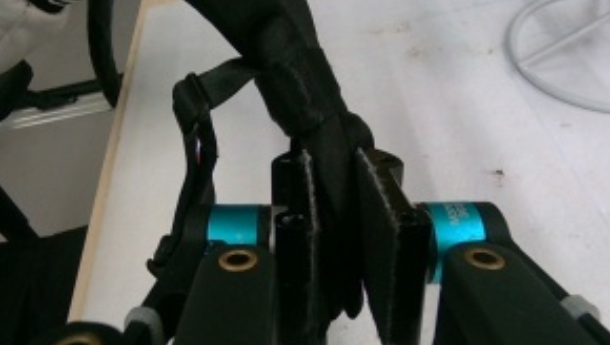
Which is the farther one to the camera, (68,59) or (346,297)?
(68,59)

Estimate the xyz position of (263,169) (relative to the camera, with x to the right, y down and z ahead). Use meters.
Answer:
(-0.028, -0.002, 0.312)

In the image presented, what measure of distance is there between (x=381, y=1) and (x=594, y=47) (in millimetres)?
171

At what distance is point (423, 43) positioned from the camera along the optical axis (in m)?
0.36

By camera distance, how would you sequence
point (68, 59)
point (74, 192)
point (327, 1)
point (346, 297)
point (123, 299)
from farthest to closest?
point (68, 59) → point (74, 192) → point (327, 1) → point (123, 299) → point (346, 297)

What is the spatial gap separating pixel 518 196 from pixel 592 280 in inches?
2.22

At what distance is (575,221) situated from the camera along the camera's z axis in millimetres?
249

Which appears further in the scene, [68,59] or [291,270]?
[68,59]

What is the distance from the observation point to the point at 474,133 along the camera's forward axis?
0.978 feet

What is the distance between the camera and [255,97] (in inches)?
14.18

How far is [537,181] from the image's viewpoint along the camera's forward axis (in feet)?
0.88

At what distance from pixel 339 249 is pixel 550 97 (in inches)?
10.66

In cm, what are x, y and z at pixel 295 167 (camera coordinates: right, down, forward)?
(-0.2, -0.1, 9.0)

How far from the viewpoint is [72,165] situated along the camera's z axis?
117.8cm

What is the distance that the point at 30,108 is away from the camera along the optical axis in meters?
1.37

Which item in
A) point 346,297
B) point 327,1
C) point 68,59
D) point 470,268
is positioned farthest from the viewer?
point 68,59

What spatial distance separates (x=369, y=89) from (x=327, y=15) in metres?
0.11

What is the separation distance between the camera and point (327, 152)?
0.09 m

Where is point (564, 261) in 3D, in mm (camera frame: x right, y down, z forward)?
(131, 45, 236)

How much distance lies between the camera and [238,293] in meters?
0.06

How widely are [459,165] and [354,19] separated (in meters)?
0.18

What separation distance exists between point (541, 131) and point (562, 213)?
0.199 ft

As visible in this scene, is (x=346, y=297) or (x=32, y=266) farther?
(x=32, y=266)
